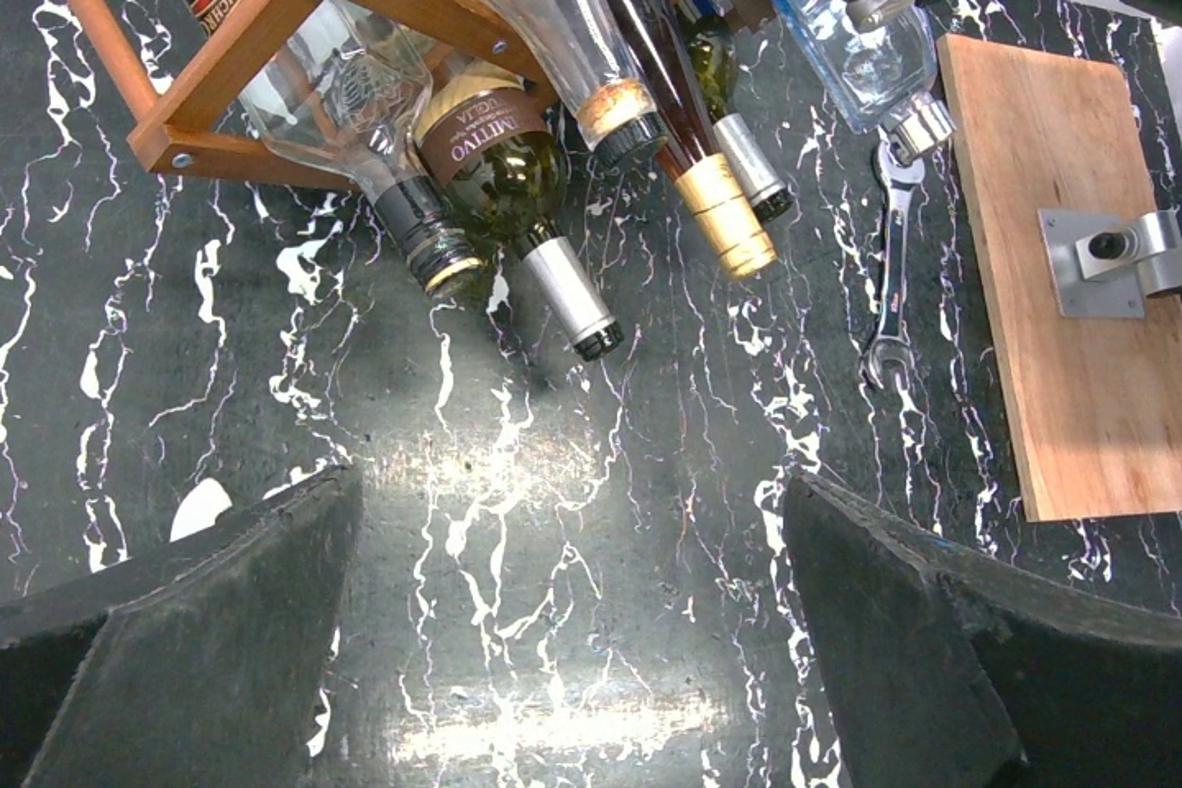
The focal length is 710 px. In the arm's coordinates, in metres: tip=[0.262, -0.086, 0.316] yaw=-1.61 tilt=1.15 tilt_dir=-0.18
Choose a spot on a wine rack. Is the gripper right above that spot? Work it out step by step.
Wine rack: pixel (176, 143)
Spot straight below the gripper: (429, 549)
Gap right in the picture ~ -0.121 m
Gap up in the picture ~ 0.145 m
Picture right, in the arm's axes = (cos(yaw), sin(yaw)) = (cos(-1.61), sin(-1.61)) = (-0.039, -0.999)
Picture up, in the arm's axes = (-sin(yaw), cos(yaw)) = (0.999, -0.039)
Move = gap right * picture right + gap up * picture up = -0.121 * (-0.039, -0.999) + 0.145 * (0.999, -0.039) = (0.150, 0.115) m
Target = tip + move = (0.262, -0.086) + (0.150, 0.115) = (0.412, 0.029) m
Length of the move = sqrt(0.150**2 + 0.115**2) = 0.189 m
Lined up (within 0.02 m)? 0.189 >= 0.02, so no
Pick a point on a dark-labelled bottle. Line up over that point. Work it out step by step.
Dark-labelled bottle: pixel (335, 97)
Spot straight below the gripper: (429, 549)
Gap right in the picture ~ -0.065 m
Gap up in the picture ~ 0.178 m
Picture right, in the arm's axes = (cos(yaw), sin(yaw)) = (cos(-1.61), sin(-1.61)) = (-0.039, -0.999)
Picture up, in the arm's axes = (-sin(yaw), cos(yaw)) = (0.999, -0.039)
Move = gap right * picture right + gap up * picture up = -0.065 * (-0.039, -0.999) + 0.178 * (0.999, -0.039) = (0.180, 0.058) m
Target = tip + move = (0.262, -0.086) + (0.180, 0.058) = (0.442, -0.028) m
Length of the move = sqrt(0.180**2 + 0.058**2) = 0.189 m
Lined up already (within 0.02 m)? 0.189 >= 0.02, so no
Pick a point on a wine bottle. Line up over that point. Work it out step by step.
Wine bottle: pixel (693, 163)
Spot straight below the gripper: (429, 549)
Gap right in the picture ~ 0.109 m
Gap up in the picture ~ 0.188 m
Picture right, in the arm's axes = (cos(yaw), sin(yaw)) = (cos(-1.61), sin(-1.61)) = (-0.039, -0.999)
Picture up, in the arm's axes = (-sin(yaw), cos(yaw)) = (0.999, -0.039)
Move = gap right * picture right + gap up * picture up = 0.109 * (-0.039, -0.999) + 0.188 * (0.999, -0.039) = (0.184, -0.116) m
Target = tip + move = (0.262, -0.086) + (0.184, -0.116) = (0.446, -0.202) m
Length of the move = sqrt(0.184**2 + (-0.116)**2) = 0.218 m
Lined up already (within 0.02 m)? 0.218 >= 0.02, so no
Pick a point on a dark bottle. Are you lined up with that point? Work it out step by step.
Dark bottle: pixel (708, 32)
Spot straight below the gripper: (429, 549)
Gap right in the picture ~ 0.145 m
Gap up in the picture ~ 0.316 m
Picture right, in the arm's axes = (cos(yaw), sin(yaw)) = (cos(-1.61), sin(-1.61)) = (-0.039, -0.999)
Picture up, in the arm's axes = (-sin(yaw), cos(yaw)) = (0.999, -0.039)
Move = gap right * picture right + gap up * picture up = 0.145 * (-0.039, -0.999) + 0.316 * (0.999, -0.039) = (0.310, -0.157) m
Target = tip + move = (0.262, -0.086) + (0.310, -0.157) = (0.572, -0.243) m
Length of the move = sqrt(0.310**2 + (-0.157)**2) = 0.347 m
Lined up (within 0.02 m)? 0.347 >= 0.02, so no
